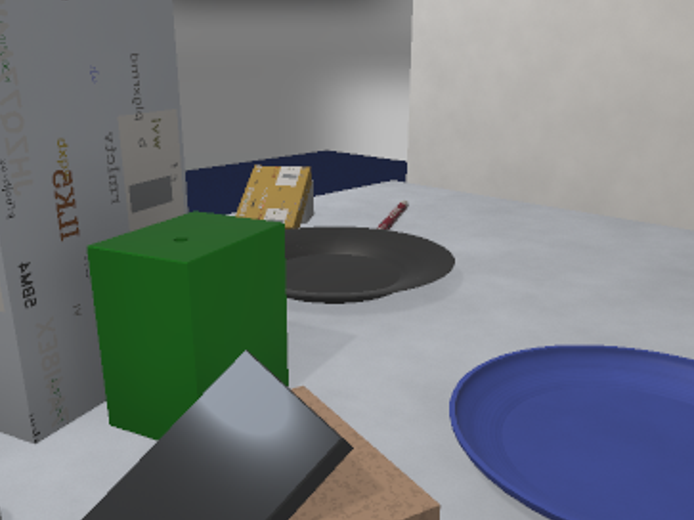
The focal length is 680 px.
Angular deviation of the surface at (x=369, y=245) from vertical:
69 degrees
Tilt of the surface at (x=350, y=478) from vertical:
90 degrees
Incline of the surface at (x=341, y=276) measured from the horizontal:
0 degrees
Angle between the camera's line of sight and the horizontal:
17 degrees
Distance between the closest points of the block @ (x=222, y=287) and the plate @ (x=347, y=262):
6.8 cm
